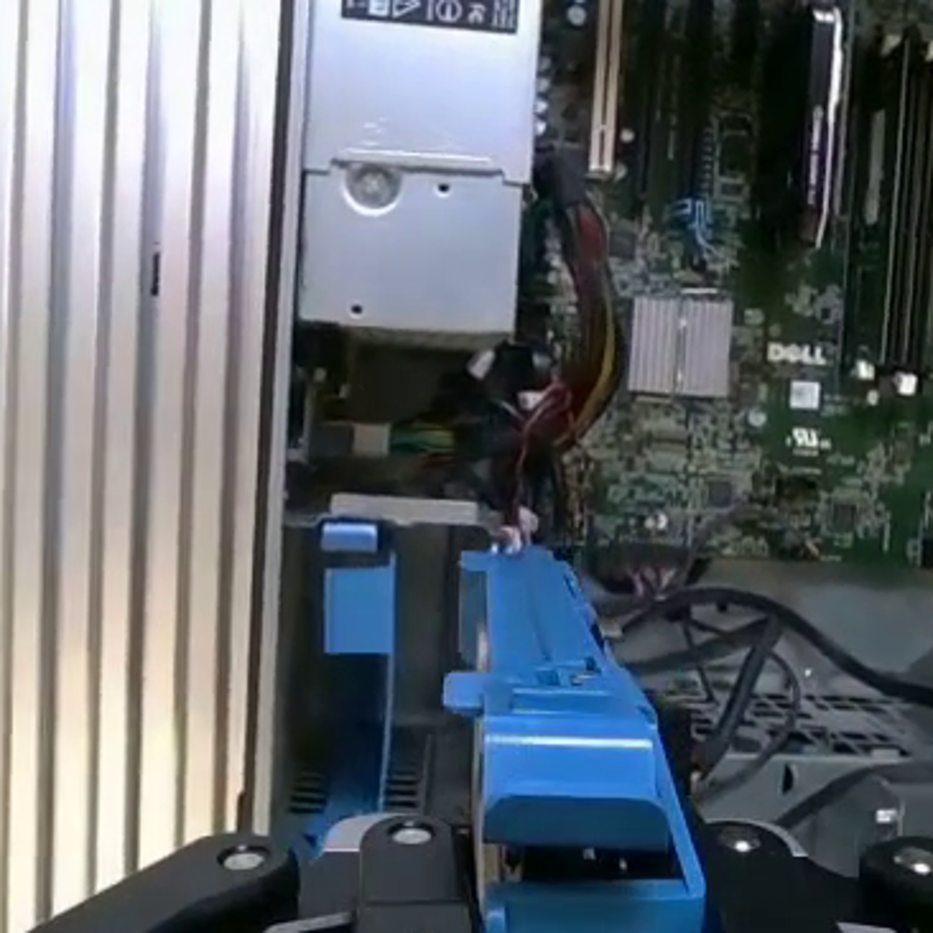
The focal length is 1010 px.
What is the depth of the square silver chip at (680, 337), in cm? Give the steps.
Physical size ≈ 4.2 cm
Opposite edges: (678, 396), (682, 299)
Apparent size = √((682 − 678)² + (396 − 299)²) = 97 px
Depth = focal length × physical size ÷ apparent size = 1010 × 4.2 ÷ 97 = 43.7 cm
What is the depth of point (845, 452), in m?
0.455
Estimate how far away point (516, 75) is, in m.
0.294
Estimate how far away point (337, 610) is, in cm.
30.4
